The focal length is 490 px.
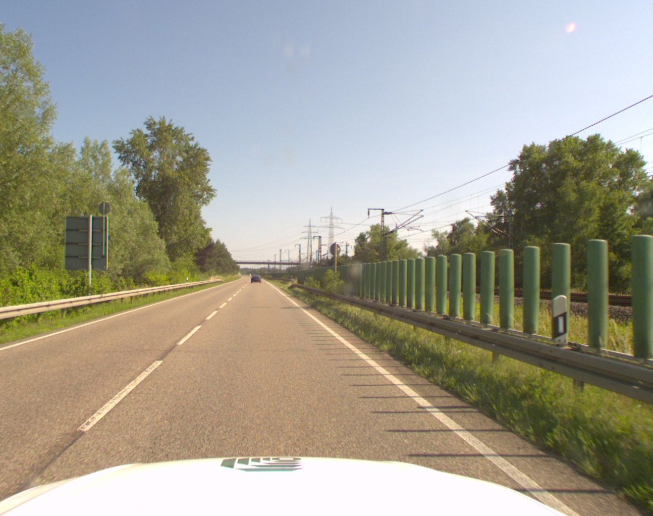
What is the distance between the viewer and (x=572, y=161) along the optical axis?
7668cm

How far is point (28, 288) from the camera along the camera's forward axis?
17.1m

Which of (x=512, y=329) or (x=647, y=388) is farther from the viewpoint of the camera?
(x=512, y=329)

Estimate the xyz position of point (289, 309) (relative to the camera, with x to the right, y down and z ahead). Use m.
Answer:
(-1.70, 2.20, 20.71)

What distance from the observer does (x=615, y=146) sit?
269 feet

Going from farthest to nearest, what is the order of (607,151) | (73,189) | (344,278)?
(607,151)
(73,189)
(344,278)

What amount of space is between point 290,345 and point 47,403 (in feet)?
18.8

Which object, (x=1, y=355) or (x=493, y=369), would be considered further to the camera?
(x=1, y=355)

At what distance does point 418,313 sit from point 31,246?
1867cm

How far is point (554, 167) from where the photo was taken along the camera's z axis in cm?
8170

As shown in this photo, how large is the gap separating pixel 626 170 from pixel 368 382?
88.8 metres

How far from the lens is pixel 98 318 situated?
16.8 metres

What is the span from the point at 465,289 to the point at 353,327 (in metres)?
4.57

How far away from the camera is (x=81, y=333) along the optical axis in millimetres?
12381

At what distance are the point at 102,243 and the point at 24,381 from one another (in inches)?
650

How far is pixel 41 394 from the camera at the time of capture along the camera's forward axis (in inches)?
231

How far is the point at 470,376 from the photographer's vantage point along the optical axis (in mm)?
6845

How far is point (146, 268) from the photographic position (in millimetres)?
49791

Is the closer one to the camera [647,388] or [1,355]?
[647,388]

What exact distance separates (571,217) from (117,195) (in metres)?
53.1

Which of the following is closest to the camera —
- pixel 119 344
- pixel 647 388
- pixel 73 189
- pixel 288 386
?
pixel 647 388

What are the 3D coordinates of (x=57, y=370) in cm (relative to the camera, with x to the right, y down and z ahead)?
(-440, 181, 735)

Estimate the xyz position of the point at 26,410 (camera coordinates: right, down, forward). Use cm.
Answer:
(-345, 172, 512)
